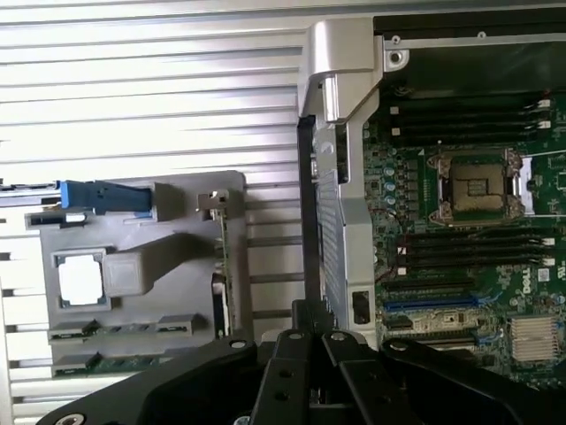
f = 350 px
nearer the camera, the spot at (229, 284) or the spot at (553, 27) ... the spot at (553, 27)
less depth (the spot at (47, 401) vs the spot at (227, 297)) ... the spot at (227, 297)
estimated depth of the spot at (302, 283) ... 15.0 inches
